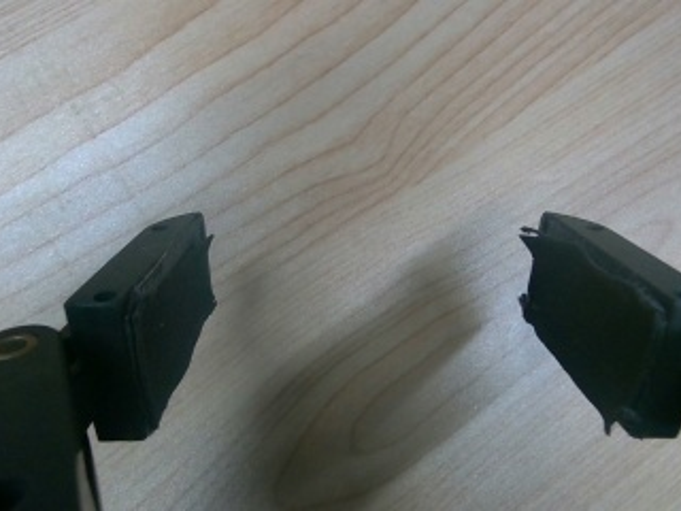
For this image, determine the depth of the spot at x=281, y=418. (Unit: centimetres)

Close to 11.0 cm.

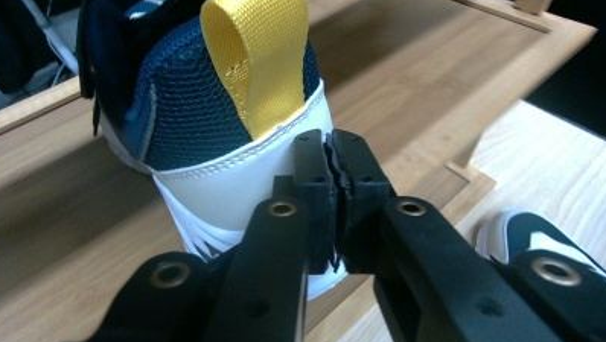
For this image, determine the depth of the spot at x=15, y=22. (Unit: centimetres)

Close to 135.8 cm.

